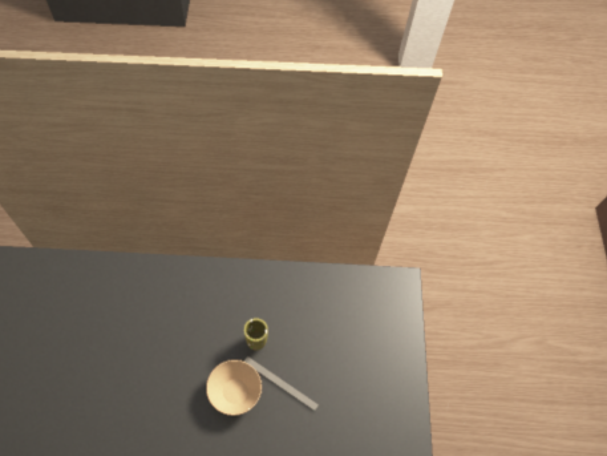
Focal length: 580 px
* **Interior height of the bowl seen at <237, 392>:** 35 millimetres
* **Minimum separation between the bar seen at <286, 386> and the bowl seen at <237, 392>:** 22 millimetres
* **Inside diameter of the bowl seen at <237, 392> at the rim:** 100 millimetres
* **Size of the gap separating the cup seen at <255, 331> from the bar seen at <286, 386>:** 18 millimetres
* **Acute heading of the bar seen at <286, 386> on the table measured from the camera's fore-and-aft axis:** 62°
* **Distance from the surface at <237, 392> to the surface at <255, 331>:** 126 millimetres
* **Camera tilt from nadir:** 30°
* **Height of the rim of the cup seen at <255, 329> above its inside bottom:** 61 millimetres
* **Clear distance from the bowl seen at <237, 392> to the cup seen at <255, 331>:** 36 millimetres
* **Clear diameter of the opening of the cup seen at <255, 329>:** 39 millimetres
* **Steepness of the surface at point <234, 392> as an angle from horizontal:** 0°
